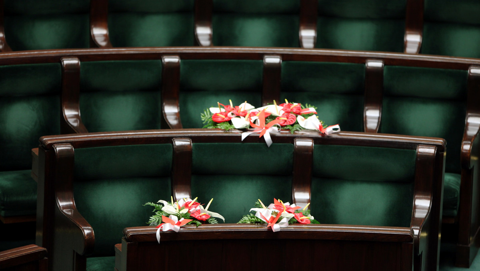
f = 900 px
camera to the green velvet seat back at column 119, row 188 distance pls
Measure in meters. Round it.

Approximately 4.6 m.

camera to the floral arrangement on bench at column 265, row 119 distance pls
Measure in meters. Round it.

Approximately 4.9 m.

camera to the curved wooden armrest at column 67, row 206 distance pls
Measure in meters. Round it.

Approximately 4.5 m.

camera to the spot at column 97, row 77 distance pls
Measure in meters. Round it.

Approximately 5.2 m.

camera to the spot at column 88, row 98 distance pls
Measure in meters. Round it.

Approximately 5.3 m.

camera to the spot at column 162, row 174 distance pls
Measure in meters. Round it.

Approximately 4.7 m.

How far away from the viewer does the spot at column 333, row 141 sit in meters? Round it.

Approximately 4.7 m.

